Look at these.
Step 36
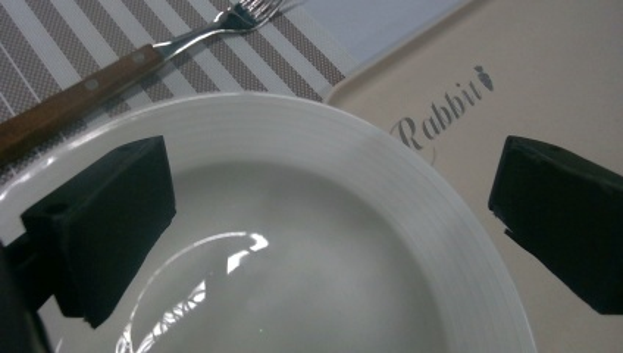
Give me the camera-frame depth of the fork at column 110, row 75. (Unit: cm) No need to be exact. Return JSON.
{"estimate_cm": 16}
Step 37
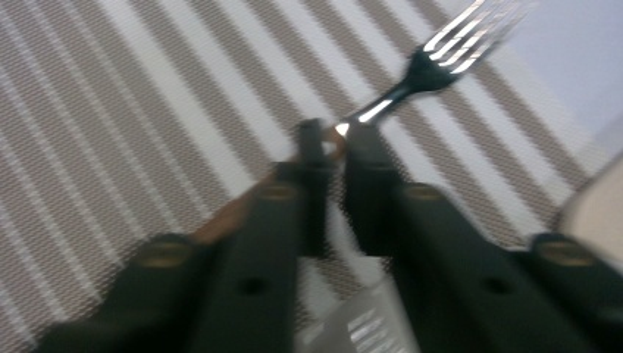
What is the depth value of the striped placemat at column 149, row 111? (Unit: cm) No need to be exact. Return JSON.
{"estimate_cm": 13}
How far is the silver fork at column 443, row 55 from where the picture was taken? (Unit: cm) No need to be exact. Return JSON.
{"estimate_cm": 15}
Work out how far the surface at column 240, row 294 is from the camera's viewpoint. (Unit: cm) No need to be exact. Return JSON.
{"estimate_cm": 5}
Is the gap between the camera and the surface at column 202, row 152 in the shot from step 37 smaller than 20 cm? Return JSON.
{"estimate": true}
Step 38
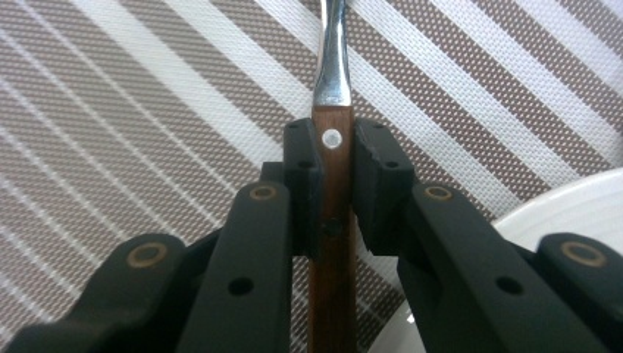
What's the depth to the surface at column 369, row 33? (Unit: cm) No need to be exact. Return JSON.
{"estimate_cm": 12}
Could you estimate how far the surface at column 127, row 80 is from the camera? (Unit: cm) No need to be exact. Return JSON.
{"estimate_cm": 11}
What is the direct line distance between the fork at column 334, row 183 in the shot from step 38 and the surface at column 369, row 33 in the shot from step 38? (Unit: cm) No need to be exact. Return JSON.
{"estimate_cm": 6}
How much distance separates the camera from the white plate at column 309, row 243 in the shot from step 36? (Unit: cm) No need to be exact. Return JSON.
{"estimate_cm": 15}
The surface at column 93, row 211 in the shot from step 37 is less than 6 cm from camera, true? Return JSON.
{"estimate": false}
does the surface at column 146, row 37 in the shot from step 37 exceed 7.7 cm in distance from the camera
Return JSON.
{"estimate": true}
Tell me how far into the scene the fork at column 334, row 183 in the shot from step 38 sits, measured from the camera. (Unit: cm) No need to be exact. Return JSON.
{"estimate_cm": 10}
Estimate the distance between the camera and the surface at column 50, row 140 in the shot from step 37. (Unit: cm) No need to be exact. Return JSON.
{"estimate_cm": 13}
